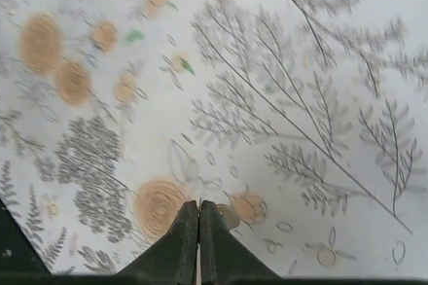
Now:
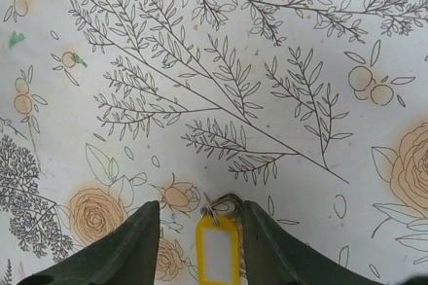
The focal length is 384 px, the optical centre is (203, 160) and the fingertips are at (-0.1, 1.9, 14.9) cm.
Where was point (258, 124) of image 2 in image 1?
[340, 161]
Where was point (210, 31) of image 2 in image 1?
[317, 71]
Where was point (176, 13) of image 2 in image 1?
[290, 48]
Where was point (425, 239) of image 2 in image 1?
out of view
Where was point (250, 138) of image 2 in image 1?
[329, 172]
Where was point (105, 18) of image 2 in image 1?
[223, 37]
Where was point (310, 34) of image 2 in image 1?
[409, 94]
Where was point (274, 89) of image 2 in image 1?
[363, 133]
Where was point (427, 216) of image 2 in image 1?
out of view
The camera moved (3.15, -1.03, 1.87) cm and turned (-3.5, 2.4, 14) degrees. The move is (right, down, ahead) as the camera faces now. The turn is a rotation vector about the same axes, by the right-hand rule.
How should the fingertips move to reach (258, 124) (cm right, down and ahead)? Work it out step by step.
Same point in image 1: (340, 161)
Lens distortion: small
Without the rotation = (340, 161) rotated by (3.5, -2.4, -14) degrees = (316, 107)
Parallax in x = 316 - 258 = 58 px
Pixels from centre = 316 - 203 = 113 px
Depth = (focal length × move right - pixels from centre × move ahead) / parallax = (384 × 3.15 - 113 × 1.87) / 58 = (1209.6 - 211.31) / 58 = 998.29 / 58 = 17.2 cm
Right of the camera = (x - centre x) × depth / focal length = (258 - 203) × 17.2 / 384 = 2.5 cm
Down from the camera = (y - centre y) × depth / focal length = (124 - 160) × 17.2 / 384 = -1.6 cm
Offset = (right, down, depth) - fingertips = (2.5, -1.6, 17.2) - (-0.1, 1.9, 14.9) = (2.6, -3.5, 2.3) cm
If I closed now, would that point be between the fingertips? no
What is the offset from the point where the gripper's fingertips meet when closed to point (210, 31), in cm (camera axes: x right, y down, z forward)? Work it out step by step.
Same point in image 1: (317, 71)
Lens distortion: small
Without the rotation = (317, 71) rotated by (3.5, -2.4, -14) degrees = (274, 24)
Parallax in x = 274 - 210 = 64 px
Pixels from centre = 274 - 203 = 71 px
Depth = (focal length × move right - pixels from centre × move ahead) / parallax = (384 × 3.15 - 71 × 1.87) / 64 = (1209.6 - 132.77) / 64 = 1076.83 / 64 = 16.8 cm
Right of the camera = (x - centre x) × depth / focal length = (210 - 203) × 16.8 / 384 = 0.3 cm
Down from the camera = (y - centre y) × depth / focal length = (31 - 160) × 16.8 / 384 = -5.6 cm
Offset = (right, down, depth) - fingertips = (0.3, -5.6, 16.8) - (-0.1, 1.9, 14.9) = (0.4, -7.5, 1.9) cm
If I closed now, would that point be between the fingertips? no
